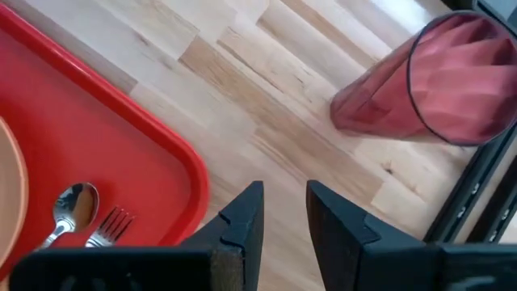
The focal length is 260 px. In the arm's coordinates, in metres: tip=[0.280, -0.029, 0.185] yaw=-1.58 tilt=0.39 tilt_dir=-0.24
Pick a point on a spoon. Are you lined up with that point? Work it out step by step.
Spoon: pixel (76, 205)
Where the gripper would land: (254, 165)
Offset right in the picture ≈ -0.190 m
Offset up in the picture ≈ -0.042 m
Picture right, in the arm's axes = (cos(yaw), sin(yaw)) = (cos(-1.58), sin(-1.58)) = (-0.009, -1.000)
Picture up, in the arm's axes = (-sin(yaw), cos(yaw)) = (1.000, -0.009)
Move = offset right * picture right + offset up * picture up = -0.190 * (-0.009, -1.000) + (-0.042) * (1.000, -0.009) = (-0.040, 0.190) m
Goal = tip + move = (0.280, -0.029) + (-0.040, 0.190) = (0.240, 0.161) m
Distance to move = sqrt((-0.040)^2 + 0.190^2) = 0.194 m
Lined up (within 0.02 m)? 0.194 >= 0.02, so no
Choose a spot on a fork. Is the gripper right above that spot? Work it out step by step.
Fork: pixel (105, 237)
Where the gripper would land: (254, 165)
Offset right in the picture ≈ -0.162 m
Offset up in the picture ≈ -0.077 m
Picture right, in the arm's axes = (cos(yaw), sin(yaw)) = (cos(-1.58), sin(-1.58)) = (-0.009, -1.000)
Picture up, in the arm's axes = (-sin(yaw), cos(yaw)) = (1.000, -0.009)
Move = offset right * picture right + offset up * picture up = -0.162 * (-0.009, -1.000) + (-0.077) * (1.000, -0.009) = (-0.076, 0.163) m
Goal = tip + move = (0.280, -0.029) + (-0.076, 0.163) = (0.204, 0.134) m
Distance to move = sqrt((-0.076)^2 + 0.163^2) = 0.180 m
Lined up (within 0.02 m)? 0.180 >= 0.02, so no
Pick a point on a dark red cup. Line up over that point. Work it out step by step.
Dark red cup: pixel (435, 95)
Where the gripper would land: (254, 165)
Offset right in the picture ≈ 0.157 m
Offset up in the picture ≈ 0.068 m
Picture right, in the arm's axes = (cos(yaw), sin(yaw)) = (cos(-1.58), sin(-1.58)) = (-0.009, -1.000)
Picture up, in the arm's axes = (-sin(yaw), cos(yaw)) = (1.000, -0.009)
Move = offset right * picture right + offset up * picture up = 0.157 * (-0.009, -1.000) + 0.068 * (1.000, -0.009) = (0.067, -0.158) m
Goal = tip + move = (0.280, -0.029) + (0.067, -0.158) = (0.347, -0.187) m
Distance to move = sqrt(0.067^2 + (-0.158)^2) = 0.172 m
Lined up to begin with (within 0.02 m)? 0.172 >= 0.02, so no
